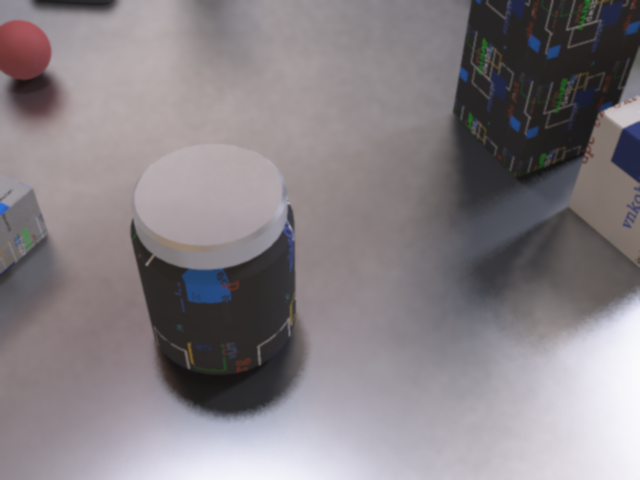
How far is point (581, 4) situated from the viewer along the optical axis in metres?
0.421

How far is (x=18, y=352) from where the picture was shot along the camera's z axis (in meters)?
0.408

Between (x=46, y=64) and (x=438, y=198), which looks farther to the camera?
(x=46, y=64)

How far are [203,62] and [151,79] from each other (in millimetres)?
41

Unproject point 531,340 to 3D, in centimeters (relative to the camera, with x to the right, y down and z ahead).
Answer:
(11.0, 5.2, 41.7)

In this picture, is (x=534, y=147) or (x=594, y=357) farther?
(x=534, y=147)

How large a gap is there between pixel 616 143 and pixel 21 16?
45.4 cm

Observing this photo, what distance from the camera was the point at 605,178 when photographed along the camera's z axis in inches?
17.61

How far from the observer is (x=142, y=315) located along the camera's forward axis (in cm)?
42.5

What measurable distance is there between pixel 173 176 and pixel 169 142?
16.8 centimetres

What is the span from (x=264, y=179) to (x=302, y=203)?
126mm

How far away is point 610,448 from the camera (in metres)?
0.375

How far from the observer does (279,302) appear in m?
0.377

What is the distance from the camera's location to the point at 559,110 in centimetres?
47.5

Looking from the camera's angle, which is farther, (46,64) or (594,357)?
(46,64)

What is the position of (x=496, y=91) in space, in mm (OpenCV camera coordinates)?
(108, -91, 490)

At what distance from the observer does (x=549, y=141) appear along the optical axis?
0.492 metres

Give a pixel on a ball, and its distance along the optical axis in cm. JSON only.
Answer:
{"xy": [23, 49], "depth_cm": 53.9}
